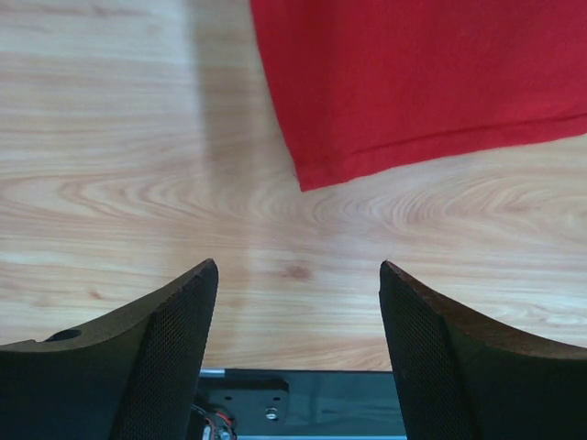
Question: Whether the red cloth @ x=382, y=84 is to the gripper's right.
Answer: yes

Question: how far do I still have to push forward to be even with the red cloth
[centimetres] Just the number.
Answer: 6.0

